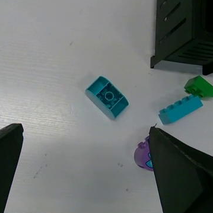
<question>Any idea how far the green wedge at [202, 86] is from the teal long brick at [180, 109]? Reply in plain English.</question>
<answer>I'd say 55 mm.</answer>
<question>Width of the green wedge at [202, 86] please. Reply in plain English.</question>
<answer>The green wedge at [202, 86]: about 27 mm.</answer>
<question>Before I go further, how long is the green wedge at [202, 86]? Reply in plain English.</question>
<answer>I'd guess 45 mm.</answer>
